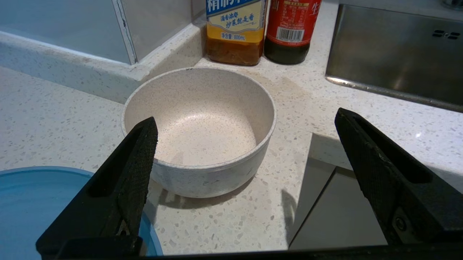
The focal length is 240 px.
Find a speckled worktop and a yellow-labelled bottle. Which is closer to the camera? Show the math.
Speckled worktop: at (54, 122), depth ≈ 25.7 cm
Yellow-labelled bottle: at (234, 33), depth ≈ 30.3 cm
Compare the depths: 25.7 < 30.3
Answer: speckled worktop
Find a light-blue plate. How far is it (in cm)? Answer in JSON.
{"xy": [32, 202], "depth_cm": 18.3}
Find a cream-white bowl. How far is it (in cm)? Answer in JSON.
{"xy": [202, 119], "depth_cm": 25.6}
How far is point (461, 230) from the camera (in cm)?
6.5
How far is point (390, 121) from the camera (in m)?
0.252
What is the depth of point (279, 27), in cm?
30.2
